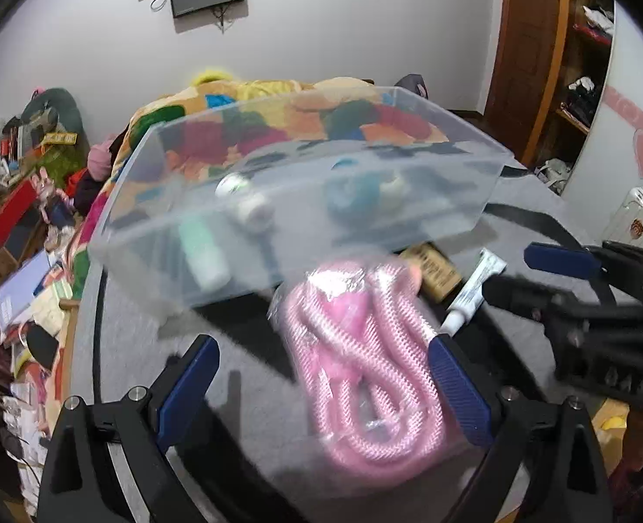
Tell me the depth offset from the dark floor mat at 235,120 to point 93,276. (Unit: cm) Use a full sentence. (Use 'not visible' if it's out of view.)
not visible

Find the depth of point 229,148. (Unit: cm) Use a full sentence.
In camera coordinates, point 229,148 has a depth of 22.9 cm.

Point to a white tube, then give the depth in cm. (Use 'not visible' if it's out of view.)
472,293, 14.0 cm

